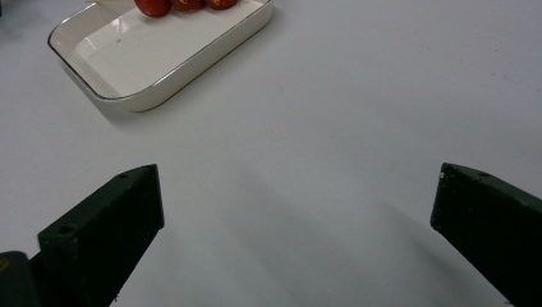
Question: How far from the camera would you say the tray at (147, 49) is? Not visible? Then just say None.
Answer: The depth is 215 mm.

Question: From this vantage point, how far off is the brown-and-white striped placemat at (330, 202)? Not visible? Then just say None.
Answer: None

